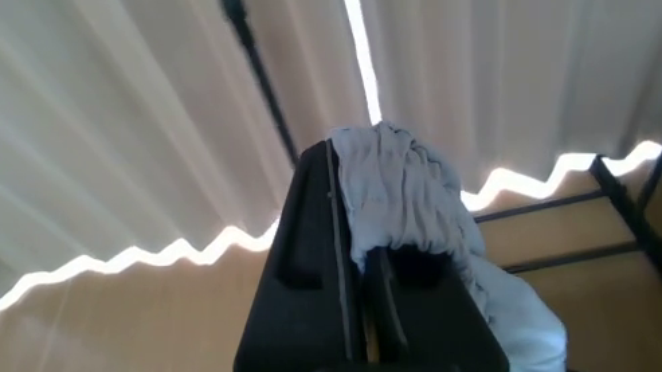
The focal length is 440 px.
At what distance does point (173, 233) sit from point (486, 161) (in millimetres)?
913

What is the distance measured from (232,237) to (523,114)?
0.89m

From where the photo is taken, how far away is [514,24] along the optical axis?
87.7cm

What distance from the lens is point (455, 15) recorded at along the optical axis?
841mm

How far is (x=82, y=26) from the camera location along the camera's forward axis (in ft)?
2.58

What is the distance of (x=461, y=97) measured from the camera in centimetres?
99.3

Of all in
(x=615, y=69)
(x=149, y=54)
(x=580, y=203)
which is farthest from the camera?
(x=580, y=203)

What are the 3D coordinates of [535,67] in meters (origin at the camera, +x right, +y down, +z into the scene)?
(0.438, -0.255, 0.956)

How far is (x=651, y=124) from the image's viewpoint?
112.6 centimetres

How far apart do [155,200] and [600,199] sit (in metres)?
1.18

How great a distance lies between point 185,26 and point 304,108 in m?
0.32

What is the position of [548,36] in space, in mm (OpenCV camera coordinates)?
(438, -301, 894)

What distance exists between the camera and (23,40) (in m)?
0.78

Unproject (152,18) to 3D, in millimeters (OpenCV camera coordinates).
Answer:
(-320, -301, 762)

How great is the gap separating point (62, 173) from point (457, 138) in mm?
995

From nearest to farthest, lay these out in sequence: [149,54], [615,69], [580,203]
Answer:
[149,54] < [615,69] < [580,203]

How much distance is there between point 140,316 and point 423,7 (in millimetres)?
1155

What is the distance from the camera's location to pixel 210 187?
3.854 feet

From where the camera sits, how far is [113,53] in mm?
840

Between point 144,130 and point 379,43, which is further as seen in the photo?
point 144,130

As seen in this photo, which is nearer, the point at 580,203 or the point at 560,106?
the point at 560,106

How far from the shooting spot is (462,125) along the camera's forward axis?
3.493 feet

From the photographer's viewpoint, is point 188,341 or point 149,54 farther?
point 188,341
